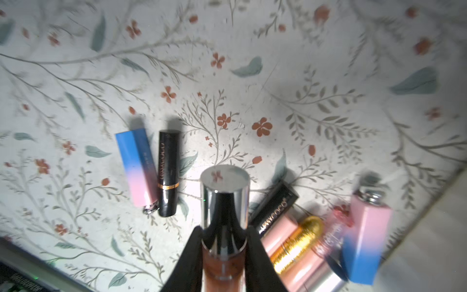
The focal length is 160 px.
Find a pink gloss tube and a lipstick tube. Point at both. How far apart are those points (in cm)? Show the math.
Pink gloss tube: pixel (286, 225), depth ≈ 14.5 cm
Lipstick tube: pixel (169, 136), depth ≈ 13.8 cm
Difference in the image plane ≈ 12.4 cm
Depth difference = 14.5 − 13.8 = 0.7 cm
Distance = √(difference in the image plane² + depth difference²) = √(12.4² + 0.7²) = 12.4 cm
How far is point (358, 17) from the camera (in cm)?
12.0
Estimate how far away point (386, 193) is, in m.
0.141
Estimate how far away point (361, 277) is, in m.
0.136
